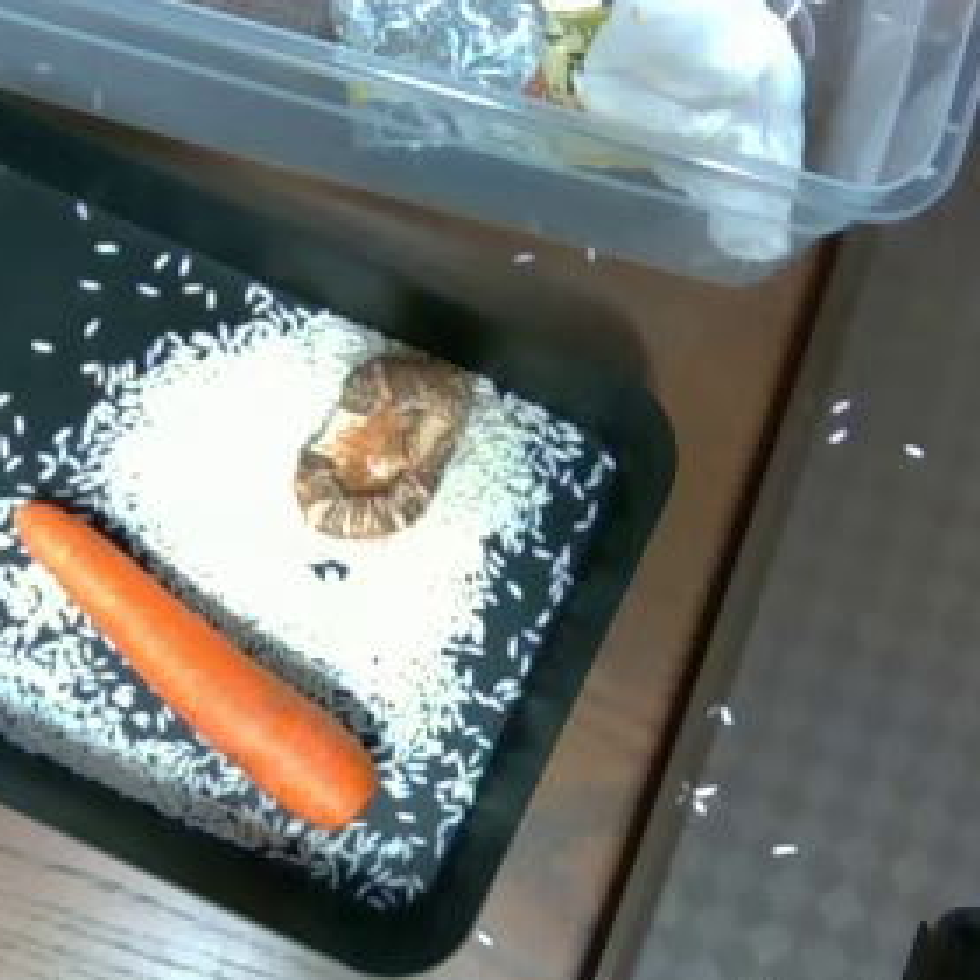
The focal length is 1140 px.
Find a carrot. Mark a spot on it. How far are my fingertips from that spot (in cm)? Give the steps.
Where the fingertips would meet: at (365, 975), depth ≈ 9.5 cm
Carrot: at (246, 712), depth ≈ 33.8 cm
Forward = object depth - fingertip depth = 33.8 - 9.5 = 24.3 cm
Right of the fingertips ≈ -3.8 cm
Down from the fingertips ≈ 0.8 cm
Distance = √(forward² + right² + down²) = √(24.3² + (-3.8)² + 0.8²) = 24.6 cm
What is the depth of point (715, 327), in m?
0.369
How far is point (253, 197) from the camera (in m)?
0.373
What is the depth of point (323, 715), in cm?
34.3
